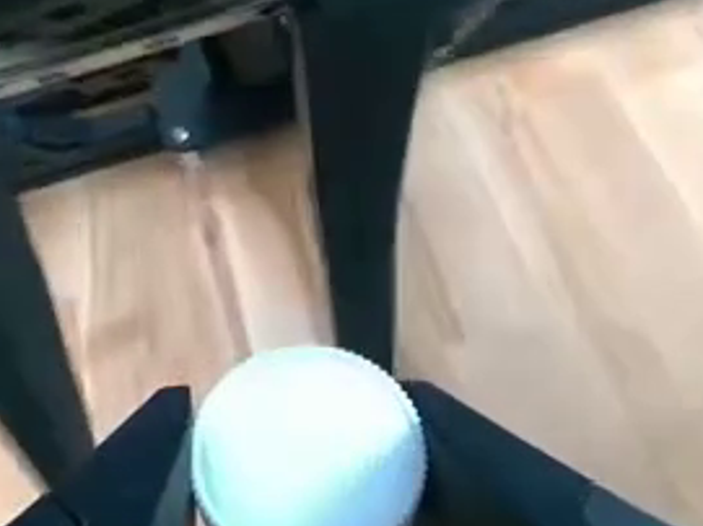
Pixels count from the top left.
Input: Depth check: which is nearer the camera, the spot at column 99, row 340 or the white-capped bottle located at column 309, row 493?
Output: The white-capped bottle located at column 309, row 493 is nearer the lens.
Input: Tell me how far it is between the white-capped bottle located at column 309, row 493 and the spot at column 333, row 99. Measure in metres. A rough figure will do.
Output: Somewhere around 0.08 m.
Input: The spot at column 81, row 112 is further than the spot at column 333, row 99 by how much? Measure in metres. A rough figure will do.
Output: Close to 0.33 m.
